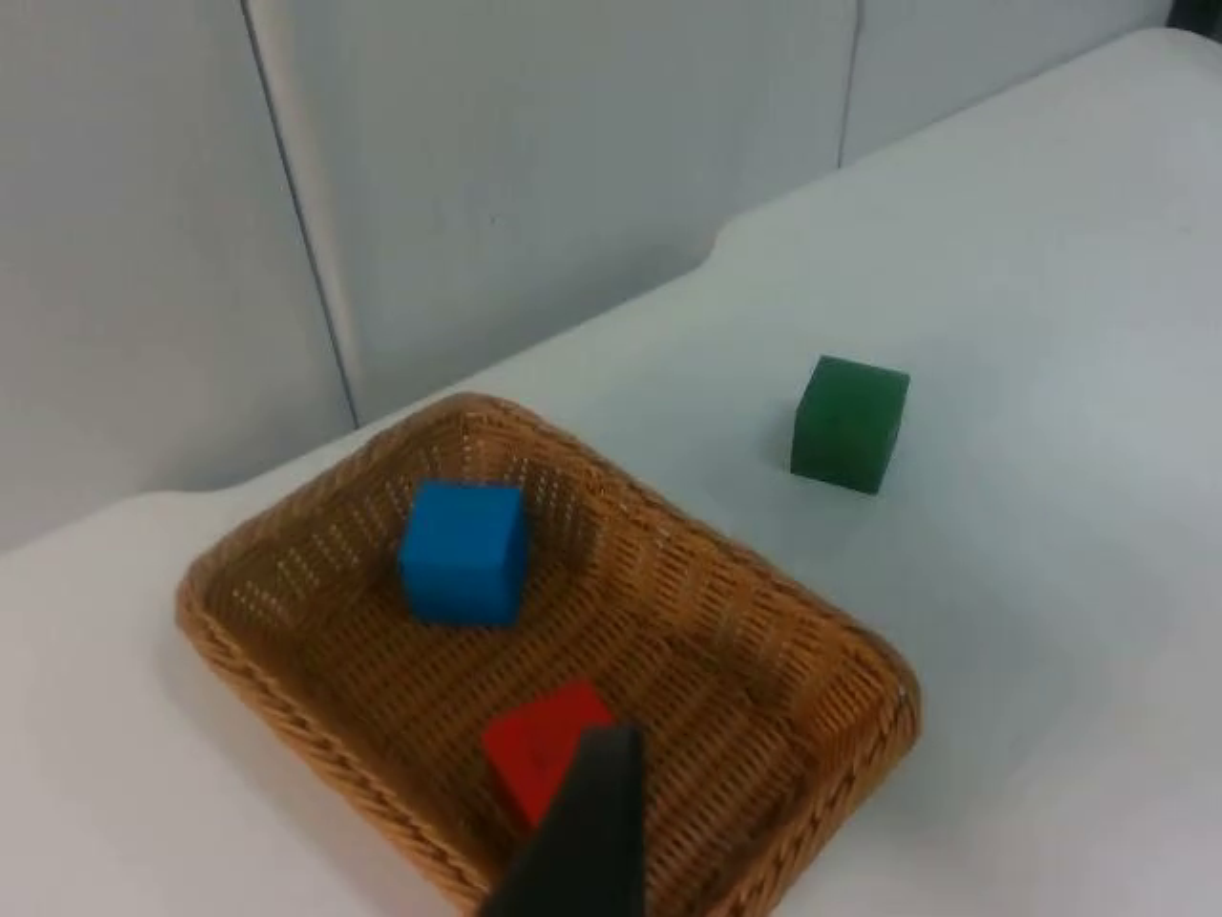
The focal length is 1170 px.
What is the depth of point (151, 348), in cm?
60.5
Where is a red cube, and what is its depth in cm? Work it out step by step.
Pixel: (531, 740)
Edge pixels: (500, 781), (613, 718)
Span in pixels = sqrt((613 - 500)^2 + (781 - 718)^2) = 129 px
Physical span ≈ 5.1 cm
Depth = focal length * physical span / span in pixels = 1170 * 5.1 / 129 = 46.3 cm
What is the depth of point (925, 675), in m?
0.56
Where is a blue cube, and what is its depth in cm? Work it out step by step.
Pixel: (464, 543)
Edge pixels: (458, 624), (467, 485)
Span in pixels = sqrt((467 - 458)^2 + (624 - 485)^2) = 139 px
Physical span ≈ 6.7 cm
Depth = focal length * physical span / span in pixels = 1170 * 6.7 / 139 = 56.4 cm
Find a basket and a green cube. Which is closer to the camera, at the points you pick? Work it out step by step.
Basket: pixel (774, 707), depth ≈ 52.9 cm
Green cube: pixel (846, 428), depth ≈ 60.8 cm
Comparison: 52.9 < 60.8
Answer: basket
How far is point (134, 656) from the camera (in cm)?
57.7
